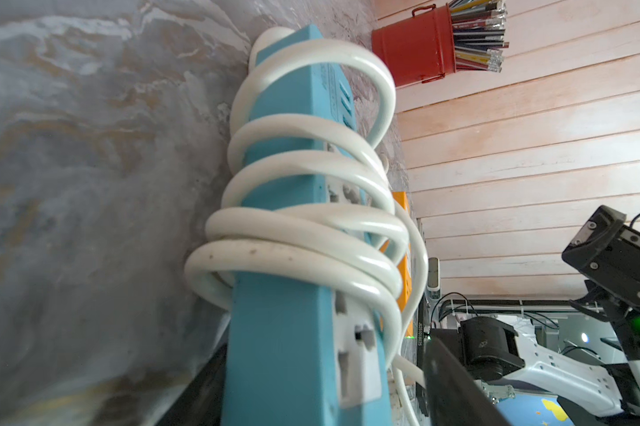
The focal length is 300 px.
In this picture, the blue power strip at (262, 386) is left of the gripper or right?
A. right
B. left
B.
